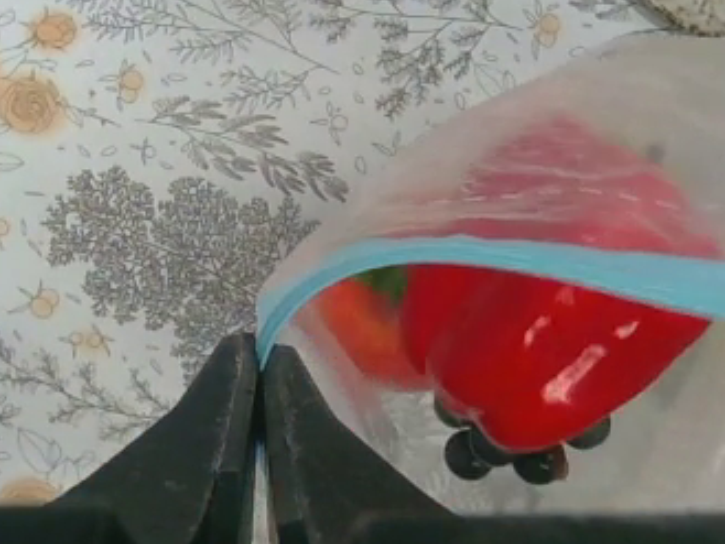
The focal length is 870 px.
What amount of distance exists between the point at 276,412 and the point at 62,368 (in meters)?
0.334

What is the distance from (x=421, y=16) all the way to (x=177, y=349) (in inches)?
8.37

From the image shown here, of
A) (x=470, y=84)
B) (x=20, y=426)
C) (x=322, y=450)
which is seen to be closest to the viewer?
(x=322, y=450)

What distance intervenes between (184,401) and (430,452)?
34.3 cm

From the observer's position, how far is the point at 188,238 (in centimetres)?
42.6

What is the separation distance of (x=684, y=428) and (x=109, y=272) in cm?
30.7

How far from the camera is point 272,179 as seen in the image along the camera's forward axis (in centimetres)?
43.6

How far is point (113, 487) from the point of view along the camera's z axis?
8.3 cm

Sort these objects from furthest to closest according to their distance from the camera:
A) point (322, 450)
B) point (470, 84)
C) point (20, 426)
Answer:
1. point (470, 84)
2. point (20, 426)
3. point (322, 450)

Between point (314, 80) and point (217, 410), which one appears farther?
point (314, 80)

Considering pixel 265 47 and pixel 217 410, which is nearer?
pixel 217 410

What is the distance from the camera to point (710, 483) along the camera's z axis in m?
0.476

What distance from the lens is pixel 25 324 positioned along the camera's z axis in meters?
0.409

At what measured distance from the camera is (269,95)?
0.435 metres

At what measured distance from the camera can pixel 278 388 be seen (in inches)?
4.63

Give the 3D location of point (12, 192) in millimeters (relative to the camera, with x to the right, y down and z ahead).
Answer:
(-172, -39, 408)

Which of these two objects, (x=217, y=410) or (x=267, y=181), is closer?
(x=217, y=410)

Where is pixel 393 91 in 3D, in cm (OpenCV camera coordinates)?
(1.5, -9.3, 44.9)

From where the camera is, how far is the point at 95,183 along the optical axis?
1.366ft

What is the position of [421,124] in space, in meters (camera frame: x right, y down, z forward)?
(0.030, -0.076, 0.452)

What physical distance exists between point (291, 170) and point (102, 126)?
0.319ft

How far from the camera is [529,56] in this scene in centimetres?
46.6

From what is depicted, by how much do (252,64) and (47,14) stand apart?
0.344 ft
